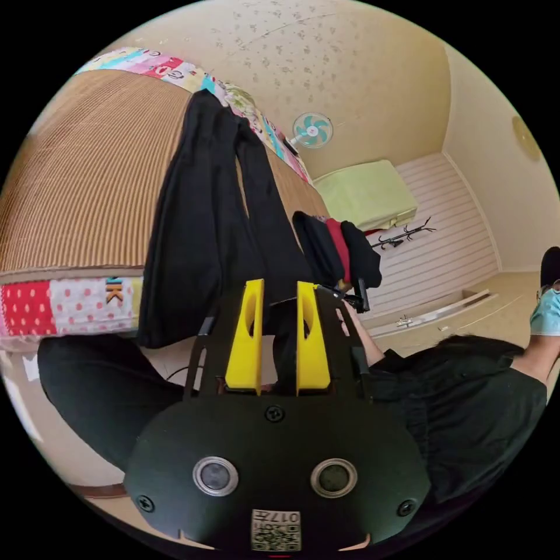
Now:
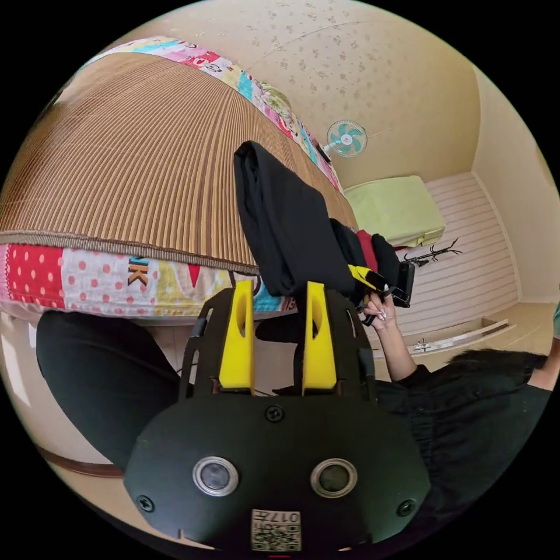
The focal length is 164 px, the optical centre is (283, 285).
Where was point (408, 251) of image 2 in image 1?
[382, 233]
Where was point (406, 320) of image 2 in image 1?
[386, 299]
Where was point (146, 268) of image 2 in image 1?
[120, 286]
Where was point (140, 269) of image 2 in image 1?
[116, 287]
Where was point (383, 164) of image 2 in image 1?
[351, 151]
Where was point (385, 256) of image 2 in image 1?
[355, 244]
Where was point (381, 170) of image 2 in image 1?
[350, 157]
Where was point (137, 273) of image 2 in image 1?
[113, 291]
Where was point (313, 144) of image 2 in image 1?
[279, 138]
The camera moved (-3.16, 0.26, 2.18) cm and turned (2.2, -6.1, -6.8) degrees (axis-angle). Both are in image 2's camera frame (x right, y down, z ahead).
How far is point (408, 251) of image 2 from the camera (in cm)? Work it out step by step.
In image 1: (382, 233)
Lens distortion: too large to triangulate
Estimated depth ≈ 173.7 cm
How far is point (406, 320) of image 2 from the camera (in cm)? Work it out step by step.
In image 1: (386, 299)
Lens distortion: too large to triangulate
Estimated depth ≈ 176.3 cm
